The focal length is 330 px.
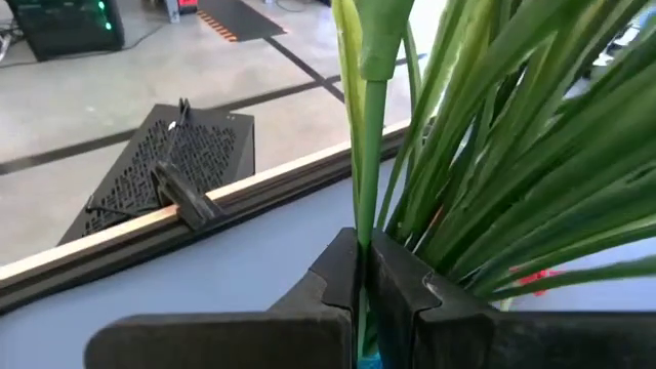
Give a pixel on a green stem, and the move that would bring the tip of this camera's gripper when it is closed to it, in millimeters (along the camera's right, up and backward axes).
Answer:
(361, 206), offset (-1, 13, 13)

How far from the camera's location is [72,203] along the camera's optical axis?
1188 millimetres

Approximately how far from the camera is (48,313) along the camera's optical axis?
0.655 feet

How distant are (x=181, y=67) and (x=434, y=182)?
2130mm

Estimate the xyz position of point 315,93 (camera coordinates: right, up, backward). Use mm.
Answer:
(-93, 537, -1903)

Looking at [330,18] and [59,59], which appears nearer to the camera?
[59,59]

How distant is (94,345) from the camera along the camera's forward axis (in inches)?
1.43

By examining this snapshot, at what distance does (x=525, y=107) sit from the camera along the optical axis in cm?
9.7

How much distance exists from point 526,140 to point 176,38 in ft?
8.176

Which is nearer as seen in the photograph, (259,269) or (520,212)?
(520,212)

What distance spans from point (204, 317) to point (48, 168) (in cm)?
166.0

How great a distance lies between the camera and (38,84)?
163.6cm

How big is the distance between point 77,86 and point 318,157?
1.917m

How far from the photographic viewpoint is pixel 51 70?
5.669ft

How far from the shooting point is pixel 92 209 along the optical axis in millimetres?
562

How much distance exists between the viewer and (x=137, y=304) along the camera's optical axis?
21.3cm

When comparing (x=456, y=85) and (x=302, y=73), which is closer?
(x=456, y=85)

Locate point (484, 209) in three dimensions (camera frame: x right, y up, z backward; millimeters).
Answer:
(48, -7, -104)
